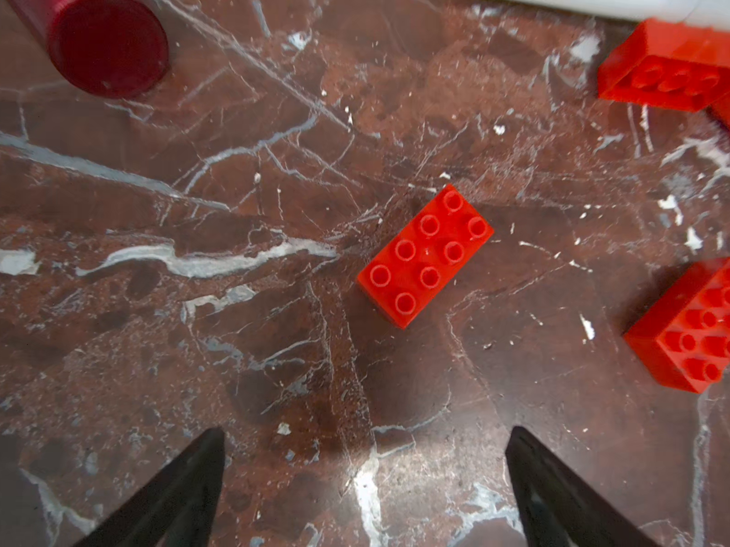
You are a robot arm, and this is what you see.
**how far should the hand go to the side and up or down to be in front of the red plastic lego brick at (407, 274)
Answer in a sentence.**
The offset is 21 millimeters right and 23 millimeters up.

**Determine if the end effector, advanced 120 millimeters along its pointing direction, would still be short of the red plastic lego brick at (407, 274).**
no

